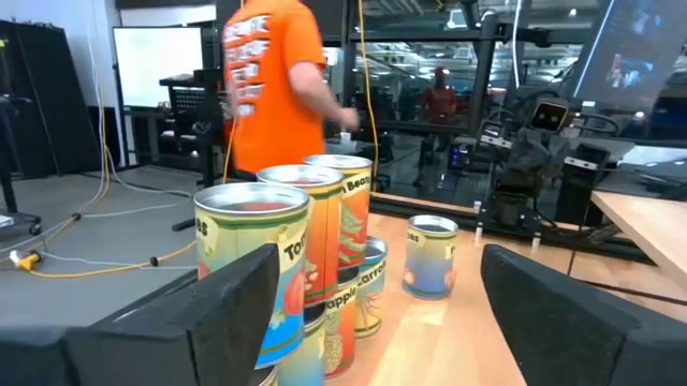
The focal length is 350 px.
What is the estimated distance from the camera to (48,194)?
3354 mm

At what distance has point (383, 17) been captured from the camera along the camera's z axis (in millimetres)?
3427

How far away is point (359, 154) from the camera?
2.256 meters

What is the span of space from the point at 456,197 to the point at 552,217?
2.331m

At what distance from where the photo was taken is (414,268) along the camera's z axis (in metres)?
0.469

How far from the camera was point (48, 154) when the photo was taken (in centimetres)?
369.6

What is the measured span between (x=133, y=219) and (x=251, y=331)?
10.997 ft

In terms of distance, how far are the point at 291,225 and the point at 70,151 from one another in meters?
4.767

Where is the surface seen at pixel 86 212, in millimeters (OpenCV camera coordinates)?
(-2280, 146, 3012)

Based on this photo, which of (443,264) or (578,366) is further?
(443,264)

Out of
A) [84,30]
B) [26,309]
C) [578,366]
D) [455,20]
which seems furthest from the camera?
[84,30]

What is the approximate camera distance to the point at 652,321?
61 mm

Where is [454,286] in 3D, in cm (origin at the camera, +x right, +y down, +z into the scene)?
(15.8, 13.3, 50.8)

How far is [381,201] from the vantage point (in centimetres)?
87.0

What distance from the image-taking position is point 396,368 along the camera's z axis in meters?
0.348

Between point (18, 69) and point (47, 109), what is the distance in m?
0.419

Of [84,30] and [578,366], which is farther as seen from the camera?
[84,30]

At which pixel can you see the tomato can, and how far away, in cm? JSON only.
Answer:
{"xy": [228, 236], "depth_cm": 18.3}
